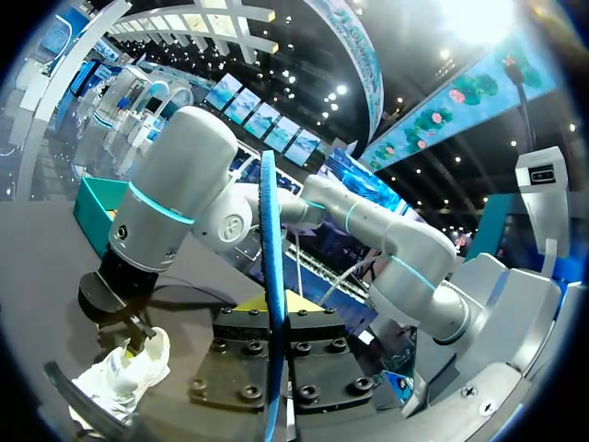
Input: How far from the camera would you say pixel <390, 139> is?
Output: approximately 438.8 centimetres
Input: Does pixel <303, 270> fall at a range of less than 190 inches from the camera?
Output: yes
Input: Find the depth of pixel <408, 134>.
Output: approximately 378.2 centimetres
